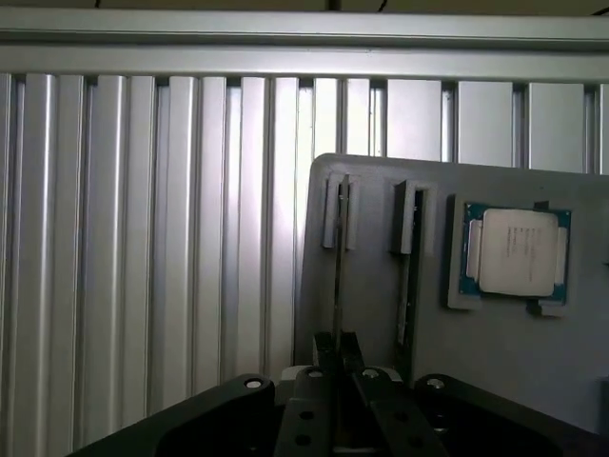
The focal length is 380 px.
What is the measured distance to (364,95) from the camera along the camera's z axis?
0.678 ft

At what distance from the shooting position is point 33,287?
205 mm

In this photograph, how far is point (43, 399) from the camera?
0.203 meters

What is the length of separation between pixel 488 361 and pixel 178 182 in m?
0.192

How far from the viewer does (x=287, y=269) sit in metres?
0.205

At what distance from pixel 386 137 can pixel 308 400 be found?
0.505ft

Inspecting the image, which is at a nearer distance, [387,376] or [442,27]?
[387,376]

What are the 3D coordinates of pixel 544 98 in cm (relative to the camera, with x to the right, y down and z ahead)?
(13.4, -7.4, 20.6)

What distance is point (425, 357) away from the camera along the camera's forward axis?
19.5 cm

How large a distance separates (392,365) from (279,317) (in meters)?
0.065

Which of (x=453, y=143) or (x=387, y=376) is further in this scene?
(x=453, y=143)

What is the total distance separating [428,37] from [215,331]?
0.200 meters

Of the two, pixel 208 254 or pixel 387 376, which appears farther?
pixel 208 254

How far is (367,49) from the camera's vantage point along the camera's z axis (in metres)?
0.208

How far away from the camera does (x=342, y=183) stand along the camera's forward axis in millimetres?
177

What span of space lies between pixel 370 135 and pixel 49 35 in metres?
0.190

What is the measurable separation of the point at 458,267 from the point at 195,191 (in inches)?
5.67

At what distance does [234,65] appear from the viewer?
0.683ft

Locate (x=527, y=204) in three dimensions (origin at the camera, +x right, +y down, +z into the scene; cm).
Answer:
(11.9, -1.5, 19.7)

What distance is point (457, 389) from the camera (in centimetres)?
9.7

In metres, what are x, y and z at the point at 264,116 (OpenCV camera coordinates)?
(-0.022, -0.064, 0.208)
